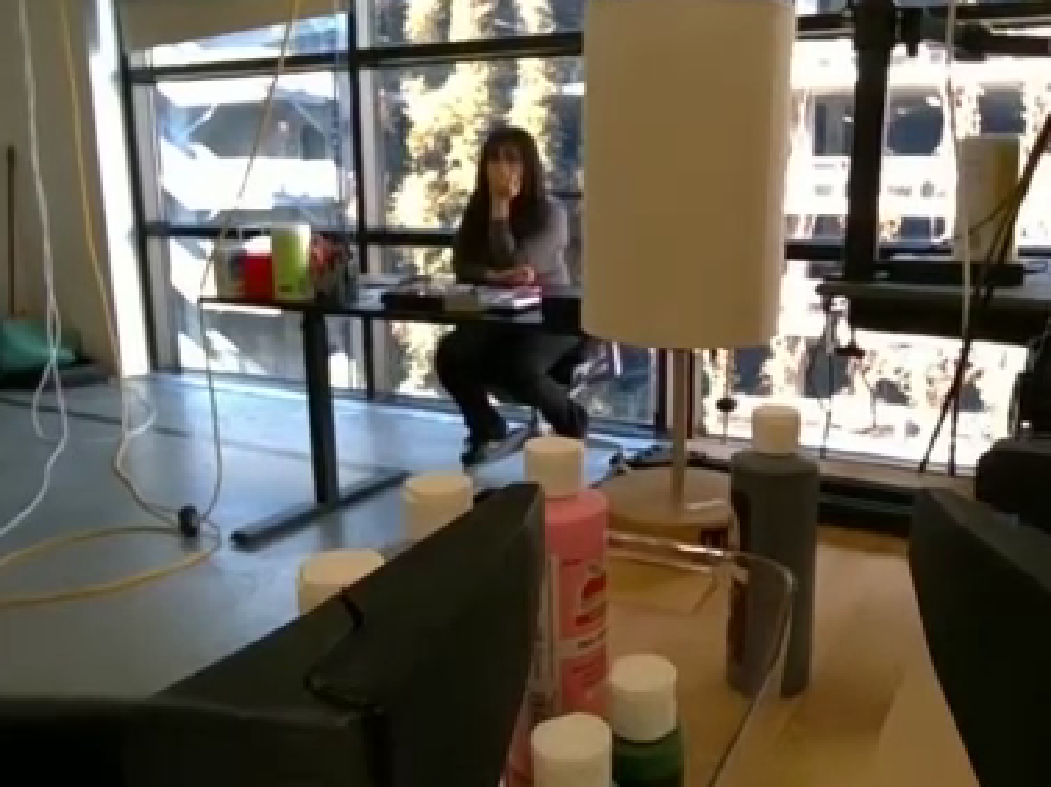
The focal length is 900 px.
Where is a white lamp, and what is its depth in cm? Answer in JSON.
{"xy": [685, 51], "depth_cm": 60.7}
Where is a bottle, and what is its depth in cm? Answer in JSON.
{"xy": [774, 471], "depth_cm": 48.5}
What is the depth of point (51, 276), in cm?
442.3
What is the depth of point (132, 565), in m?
2.597
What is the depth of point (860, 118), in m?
1.220
